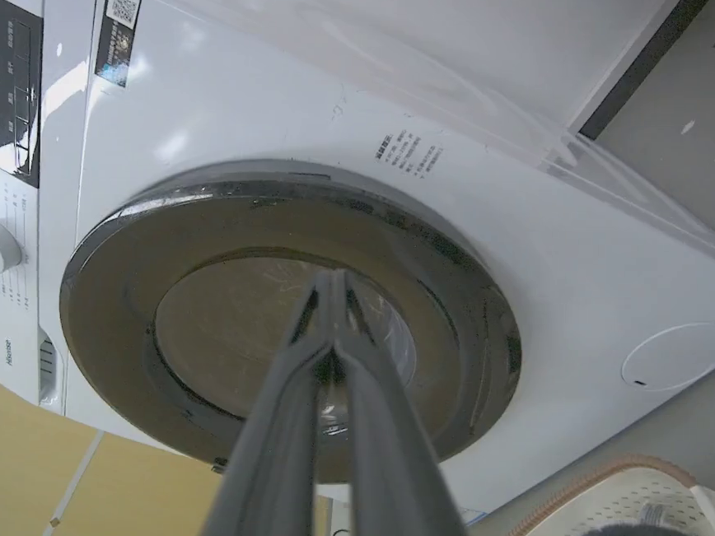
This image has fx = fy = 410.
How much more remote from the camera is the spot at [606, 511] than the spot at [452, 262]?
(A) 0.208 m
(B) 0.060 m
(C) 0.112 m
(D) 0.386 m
C

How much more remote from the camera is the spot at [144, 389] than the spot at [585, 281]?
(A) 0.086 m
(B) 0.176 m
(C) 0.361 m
A

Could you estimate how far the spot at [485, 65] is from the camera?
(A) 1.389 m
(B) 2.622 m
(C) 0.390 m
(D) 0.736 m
D

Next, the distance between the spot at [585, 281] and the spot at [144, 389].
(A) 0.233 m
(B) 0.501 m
B

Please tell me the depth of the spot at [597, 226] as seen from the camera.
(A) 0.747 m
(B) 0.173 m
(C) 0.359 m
C

